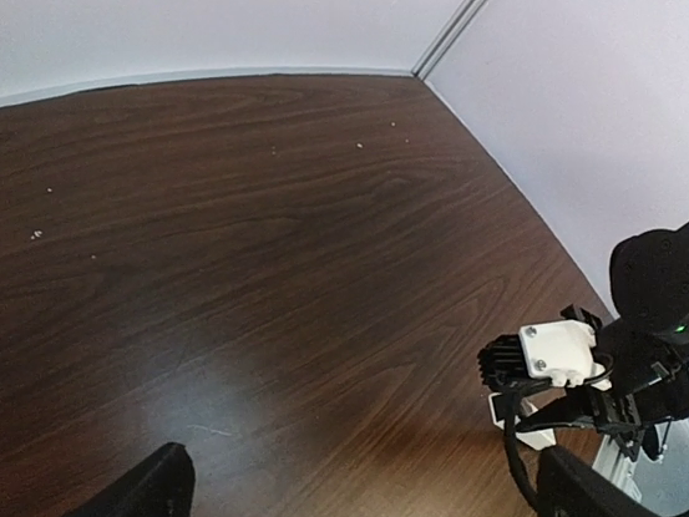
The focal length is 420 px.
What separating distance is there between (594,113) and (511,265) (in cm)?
35.1

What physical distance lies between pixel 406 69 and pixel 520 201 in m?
0.375

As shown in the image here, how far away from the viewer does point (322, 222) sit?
44.8 cm

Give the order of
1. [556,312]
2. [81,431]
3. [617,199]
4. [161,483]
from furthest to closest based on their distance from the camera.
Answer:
[617,199] → [556,312] → [81,431] → [161,483]

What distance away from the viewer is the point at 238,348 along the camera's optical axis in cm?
32.8

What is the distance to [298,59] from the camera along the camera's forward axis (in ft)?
2.033

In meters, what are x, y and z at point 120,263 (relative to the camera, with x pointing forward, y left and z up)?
(0.314, 0.186, -0.004)

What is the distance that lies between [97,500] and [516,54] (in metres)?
0.874

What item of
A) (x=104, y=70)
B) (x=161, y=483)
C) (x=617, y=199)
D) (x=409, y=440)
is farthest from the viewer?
(x=617, y=199)

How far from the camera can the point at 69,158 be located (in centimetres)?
33.8

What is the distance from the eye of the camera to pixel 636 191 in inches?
24.59

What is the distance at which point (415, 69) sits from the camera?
0.842 m

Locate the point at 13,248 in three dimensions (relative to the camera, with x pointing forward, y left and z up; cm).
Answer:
(27.0, 27.1, 0.8)

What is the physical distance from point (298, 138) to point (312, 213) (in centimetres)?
11.9

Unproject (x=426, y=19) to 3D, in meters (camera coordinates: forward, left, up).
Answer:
(0.711, -0.156, 0.463)

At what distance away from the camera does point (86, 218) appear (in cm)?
31.8

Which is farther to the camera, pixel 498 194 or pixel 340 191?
pixel 498 194

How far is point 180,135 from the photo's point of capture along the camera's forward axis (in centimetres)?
41.9

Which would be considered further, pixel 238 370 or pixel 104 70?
pixel 104 70

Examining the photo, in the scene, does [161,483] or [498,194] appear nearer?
[161,483]

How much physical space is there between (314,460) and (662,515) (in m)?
0.597

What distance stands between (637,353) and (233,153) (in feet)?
1.388

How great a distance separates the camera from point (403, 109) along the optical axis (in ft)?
2.259
